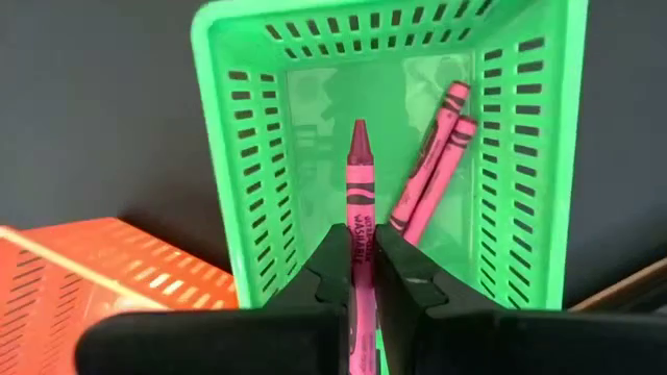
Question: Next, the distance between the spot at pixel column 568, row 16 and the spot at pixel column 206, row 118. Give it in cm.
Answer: 10.9

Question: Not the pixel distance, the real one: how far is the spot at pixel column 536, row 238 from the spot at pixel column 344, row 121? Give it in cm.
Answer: 9.2

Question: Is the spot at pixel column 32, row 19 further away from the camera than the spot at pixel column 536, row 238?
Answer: Yes.

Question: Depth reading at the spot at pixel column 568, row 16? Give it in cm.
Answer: 9.1

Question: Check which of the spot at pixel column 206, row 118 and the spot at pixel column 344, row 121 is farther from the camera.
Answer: spot at pixel column 344, row 121

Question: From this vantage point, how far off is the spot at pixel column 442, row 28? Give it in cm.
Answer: 12.3

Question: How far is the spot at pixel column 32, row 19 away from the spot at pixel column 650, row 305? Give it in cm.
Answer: 32.9

